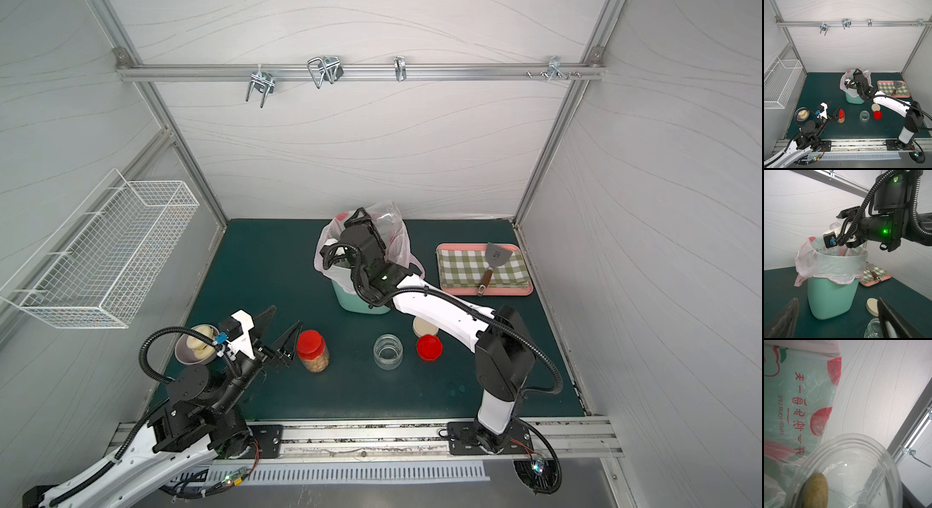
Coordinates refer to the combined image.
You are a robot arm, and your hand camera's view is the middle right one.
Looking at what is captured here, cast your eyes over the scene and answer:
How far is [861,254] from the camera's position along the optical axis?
0.379m

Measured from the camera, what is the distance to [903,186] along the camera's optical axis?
16.1cm

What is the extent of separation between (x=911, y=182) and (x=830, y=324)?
432 millimetres

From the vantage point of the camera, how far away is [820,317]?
0.344m

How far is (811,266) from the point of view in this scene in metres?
0.266

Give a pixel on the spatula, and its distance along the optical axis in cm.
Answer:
[870,266], 81.5 cm

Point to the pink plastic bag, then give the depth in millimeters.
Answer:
[828,267], 262 millimeters

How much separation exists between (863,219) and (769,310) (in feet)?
1.468

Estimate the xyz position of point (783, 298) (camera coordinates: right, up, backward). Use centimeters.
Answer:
(-28.5, -18.2, -39.2)

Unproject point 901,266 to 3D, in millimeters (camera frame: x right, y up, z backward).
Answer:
(408, -90, -782)

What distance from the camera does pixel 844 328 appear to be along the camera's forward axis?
352 millimetres

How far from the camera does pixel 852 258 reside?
28.4 centimetres

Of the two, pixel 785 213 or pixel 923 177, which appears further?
pixel 923 177

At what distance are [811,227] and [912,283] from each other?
79.9cm

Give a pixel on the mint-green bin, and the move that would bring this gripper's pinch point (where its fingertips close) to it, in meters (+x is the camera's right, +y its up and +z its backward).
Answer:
(829, 298), offset (-0.052, -0.091, -0.219)

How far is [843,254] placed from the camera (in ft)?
1.443

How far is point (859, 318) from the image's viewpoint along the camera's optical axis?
0.403 m

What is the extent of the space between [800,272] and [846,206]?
586 millimetres

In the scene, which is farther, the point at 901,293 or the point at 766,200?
the point at 901,293

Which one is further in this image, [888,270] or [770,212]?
[888,270]
